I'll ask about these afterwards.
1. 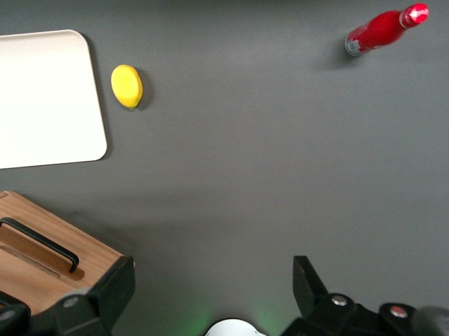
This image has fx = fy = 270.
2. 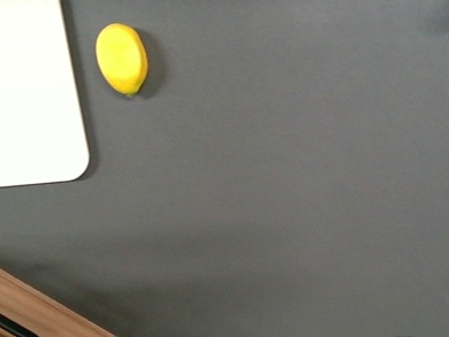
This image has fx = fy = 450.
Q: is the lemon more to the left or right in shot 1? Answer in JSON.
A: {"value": "left"}
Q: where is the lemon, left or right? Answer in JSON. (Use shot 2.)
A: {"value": "left"}
